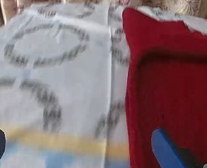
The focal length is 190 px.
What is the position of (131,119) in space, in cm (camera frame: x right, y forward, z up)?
(3.1, 20.2, -3.8)

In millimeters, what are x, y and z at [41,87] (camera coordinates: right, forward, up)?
(-84, 246, -6)

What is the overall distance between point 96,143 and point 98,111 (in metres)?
0.045

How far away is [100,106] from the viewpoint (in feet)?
0.749

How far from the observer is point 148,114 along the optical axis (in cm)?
20.9

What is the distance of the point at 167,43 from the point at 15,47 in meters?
0.280

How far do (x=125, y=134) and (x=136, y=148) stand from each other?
28 millimetres

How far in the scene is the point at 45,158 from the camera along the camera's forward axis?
6.64 inches

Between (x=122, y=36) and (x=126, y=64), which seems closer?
(x=126, y=64)

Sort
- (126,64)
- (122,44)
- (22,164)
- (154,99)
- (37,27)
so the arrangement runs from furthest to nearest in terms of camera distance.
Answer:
1. (37,27)
2. (122,44)
3. (126,64)
4. (154,99)
5. (22,164)

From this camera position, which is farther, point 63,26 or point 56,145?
point 63,26

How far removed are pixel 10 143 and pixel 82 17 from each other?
0.358 meters

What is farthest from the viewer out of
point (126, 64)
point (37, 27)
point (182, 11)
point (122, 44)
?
point (182, 11)

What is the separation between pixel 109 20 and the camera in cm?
43.7

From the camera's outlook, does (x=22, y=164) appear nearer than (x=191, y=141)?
Yes

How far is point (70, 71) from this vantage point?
0.277 metres

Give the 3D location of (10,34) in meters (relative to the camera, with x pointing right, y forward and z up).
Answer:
(-0.205, 0.371, 0.110)

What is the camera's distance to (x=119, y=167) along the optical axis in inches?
6.67

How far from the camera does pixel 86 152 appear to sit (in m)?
0.179

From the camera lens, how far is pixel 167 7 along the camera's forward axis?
67.4 centimetres

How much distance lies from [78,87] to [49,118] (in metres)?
0.063

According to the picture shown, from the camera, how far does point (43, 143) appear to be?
18.2 cm

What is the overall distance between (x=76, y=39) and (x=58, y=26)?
0.078m
